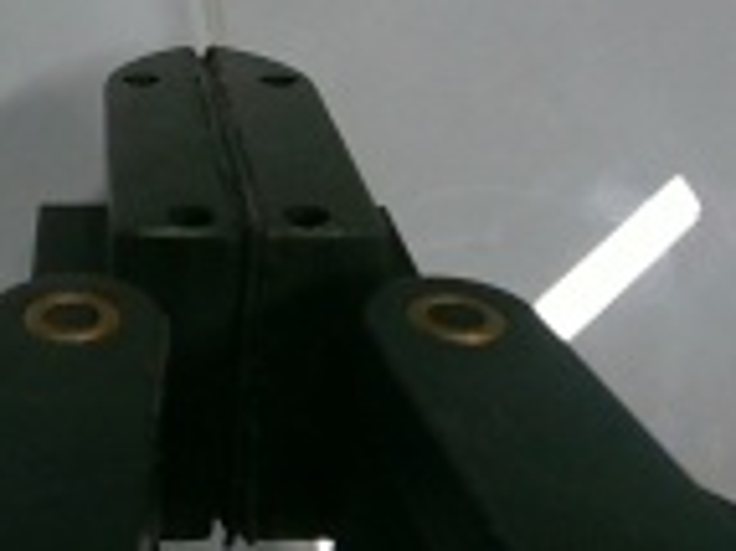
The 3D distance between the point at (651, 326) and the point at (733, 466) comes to 1.6 centimetres.
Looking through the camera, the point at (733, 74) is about 14.0 centimetres away.
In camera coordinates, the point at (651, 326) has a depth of 12.1 centimetres.
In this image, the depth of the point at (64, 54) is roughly 10.3 centimetres.
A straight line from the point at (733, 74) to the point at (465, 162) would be 4.3 centimetres long.
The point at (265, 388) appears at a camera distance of 8.0 centimetres.
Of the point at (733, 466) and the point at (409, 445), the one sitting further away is the point at (733, 466).
